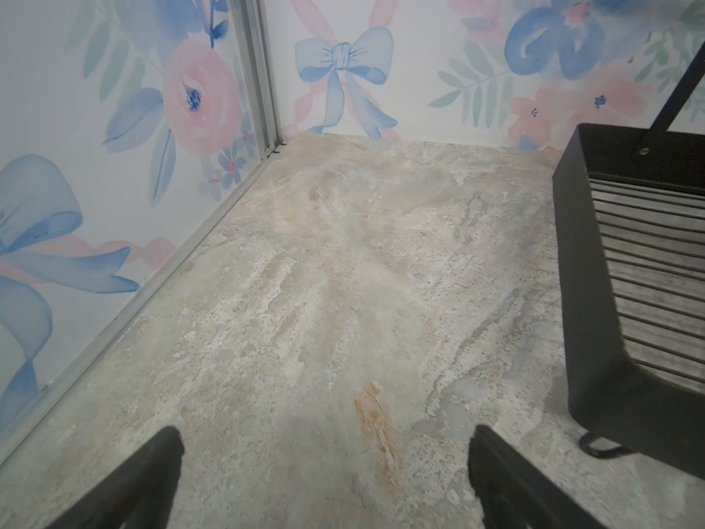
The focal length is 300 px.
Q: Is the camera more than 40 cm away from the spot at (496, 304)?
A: No
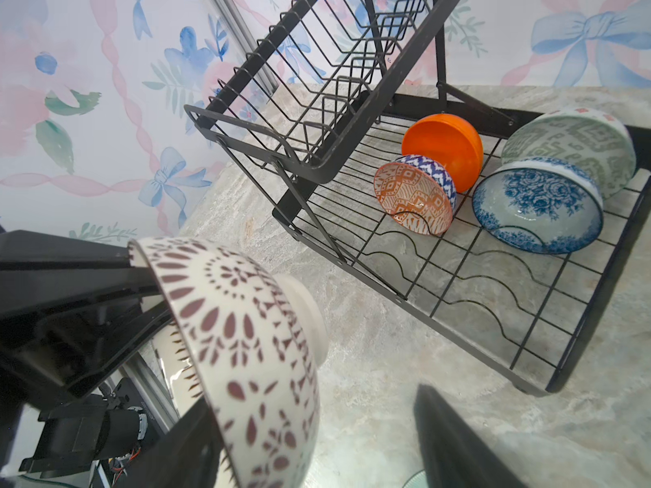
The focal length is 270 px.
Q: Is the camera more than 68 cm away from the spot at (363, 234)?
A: No
